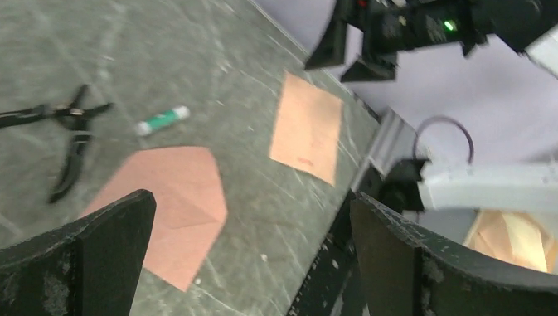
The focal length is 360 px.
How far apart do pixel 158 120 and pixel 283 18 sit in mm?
438

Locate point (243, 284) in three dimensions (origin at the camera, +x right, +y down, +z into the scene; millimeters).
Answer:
(-51, 179, 504)

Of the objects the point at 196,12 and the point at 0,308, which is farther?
the point at 196,12

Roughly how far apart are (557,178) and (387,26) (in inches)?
10.84

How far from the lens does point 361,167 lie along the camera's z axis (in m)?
0.72

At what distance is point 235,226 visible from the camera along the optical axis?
534 mm

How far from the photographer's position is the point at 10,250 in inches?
3.23

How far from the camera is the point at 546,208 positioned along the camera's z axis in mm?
450

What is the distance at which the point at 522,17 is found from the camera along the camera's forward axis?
35.3cm

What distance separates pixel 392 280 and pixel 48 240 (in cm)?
9.2

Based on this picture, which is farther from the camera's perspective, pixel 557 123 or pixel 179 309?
pixel 557 123

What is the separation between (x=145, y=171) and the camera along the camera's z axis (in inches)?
19.47

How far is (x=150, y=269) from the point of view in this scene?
448mm

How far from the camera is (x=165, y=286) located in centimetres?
45.1

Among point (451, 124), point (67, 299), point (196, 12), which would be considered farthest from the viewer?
point (451, 124)

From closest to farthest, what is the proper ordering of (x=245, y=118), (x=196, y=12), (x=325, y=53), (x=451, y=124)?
(x=325, y=53)
(x=245, y=118)
(x=196, y=12)
(x=451, y=124)

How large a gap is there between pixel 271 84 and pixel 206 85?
13.7cm

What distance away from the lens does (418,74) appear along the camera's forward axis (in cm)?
76.3

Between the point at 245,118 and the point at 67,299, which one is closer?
the point at 67,299

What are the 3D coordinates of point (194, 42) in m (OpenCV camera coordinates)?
(-0.153, -0.208, 0.637)

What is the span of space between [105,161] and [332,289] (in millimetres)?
391

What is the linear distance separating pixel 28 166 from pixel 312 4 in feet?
2.00

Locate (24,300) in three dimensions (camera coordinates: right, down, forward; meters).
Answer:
(-0.050, 0.028, 0.068)
